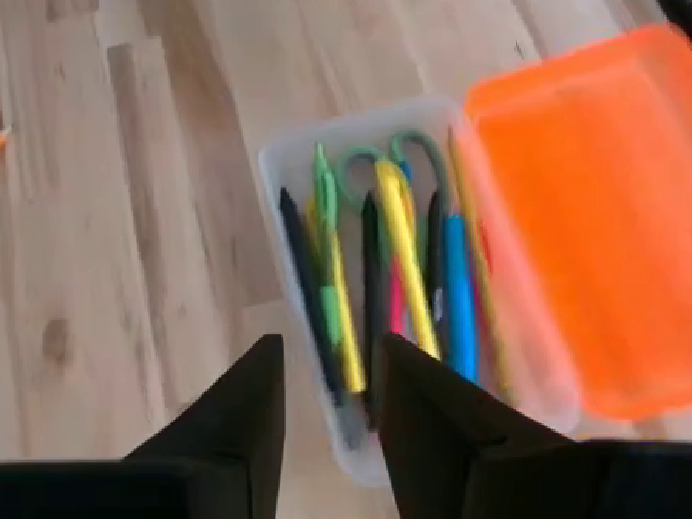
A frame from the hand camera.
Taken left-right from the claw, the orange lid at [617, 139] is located 209 mm to the right.
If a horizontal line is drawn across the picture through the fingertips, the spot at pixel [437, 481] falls below it.
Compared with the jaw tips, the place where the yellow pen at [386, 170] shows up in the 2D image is higher.
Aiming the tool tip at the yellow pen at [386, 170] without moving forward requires 56 mm to the right and 4 mm up.
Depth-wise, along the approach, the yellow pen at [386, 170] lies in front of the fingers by 211 mm.
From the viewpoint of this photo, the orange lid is 320 mm away.
